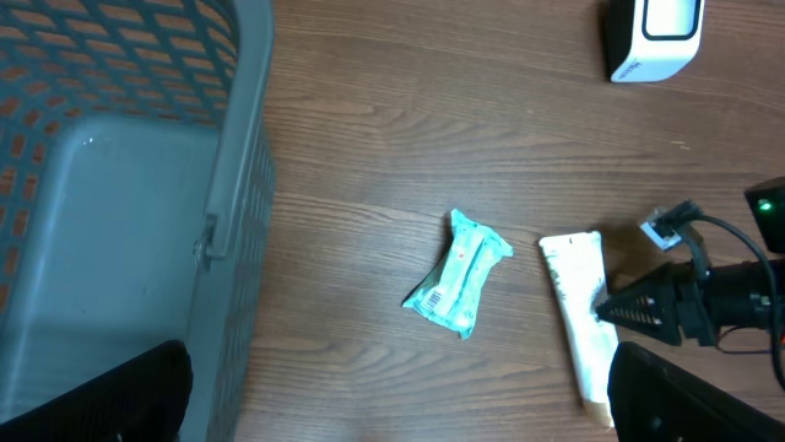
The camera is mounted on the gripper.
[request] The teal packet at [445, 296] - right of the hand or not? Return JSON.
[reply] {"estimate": true}
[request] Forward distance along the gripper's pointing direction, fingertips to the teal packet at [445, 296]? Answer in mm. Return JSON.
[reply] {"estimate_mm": 290}
